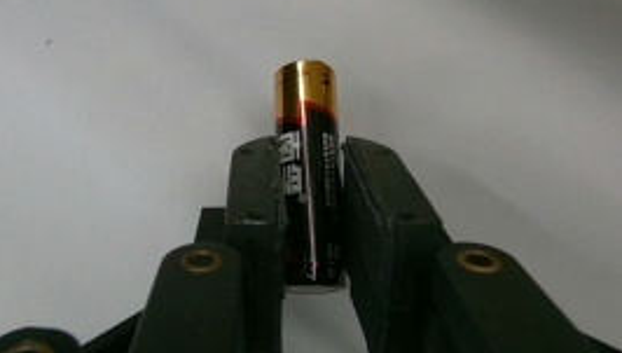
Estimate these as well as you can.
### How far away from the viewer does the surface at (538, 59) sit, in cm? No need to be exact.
14 cm

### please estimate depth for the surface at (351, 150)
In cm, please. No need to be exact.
10 cm

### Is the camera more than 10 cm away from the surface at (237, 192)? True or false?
false

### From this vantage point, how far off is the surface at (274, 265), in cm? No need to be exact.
7 cm

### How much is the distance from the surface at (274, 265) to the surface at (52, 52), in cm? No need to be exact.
11 cm

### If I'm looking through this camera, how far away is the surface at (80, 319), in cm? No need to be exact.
12 cm

